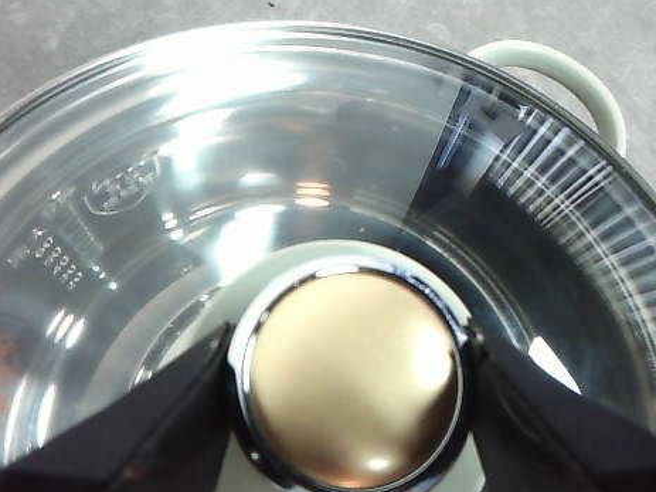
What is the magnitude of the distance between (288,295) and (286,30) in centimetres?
12.2

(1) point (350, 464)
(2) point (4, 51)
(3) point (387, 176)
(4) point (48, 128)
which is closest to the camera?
(1) point (350, 464)

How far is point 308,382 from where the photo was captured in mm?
113

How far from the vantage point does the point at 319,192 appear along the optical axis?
0.757ft

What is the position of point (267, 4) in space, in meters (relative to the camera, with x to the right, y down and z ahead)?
(-0.036, -0.144, 0.380)

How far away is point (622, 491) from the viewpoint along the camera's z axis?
7.3cm

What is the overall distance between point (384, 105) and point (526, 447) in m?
0.14

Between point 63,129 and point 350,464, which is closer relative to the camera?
point 350,464

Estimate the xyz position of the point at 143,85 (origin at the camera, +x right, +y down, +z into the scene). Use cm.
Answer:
(-5.8, -5.0, 20.2)

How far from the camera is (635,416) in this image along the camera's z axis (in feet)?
0.68

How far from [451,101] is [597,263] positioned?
0.07 meters

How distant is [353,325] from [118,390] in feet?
0.45

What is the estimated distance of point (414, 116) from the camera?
0.22 m

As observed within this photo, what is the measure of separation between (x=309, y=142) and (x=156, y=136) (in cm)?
5.1

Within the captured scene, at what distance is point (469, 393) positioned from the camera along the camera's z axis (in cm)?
11.8

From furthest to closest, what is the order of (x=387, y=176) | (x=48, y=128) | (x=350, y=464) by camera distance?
(x=387, y=176) > (x=48, y=128) > (x=350, y=464)

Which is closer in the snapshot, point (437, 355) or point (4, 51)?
point (437, 355)

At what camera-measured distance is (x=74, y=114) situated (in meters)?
0.20

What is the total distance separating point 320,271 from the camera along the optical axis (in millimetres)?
120

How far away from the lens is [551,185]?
209 mm

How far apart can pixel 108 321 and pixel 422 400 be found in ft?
0.46

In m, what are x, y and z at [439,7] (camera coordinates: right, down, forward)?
(0.070, -0.148, 0.392)

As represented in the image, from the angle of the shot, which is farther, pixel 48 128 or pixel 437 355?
pixel 48 128
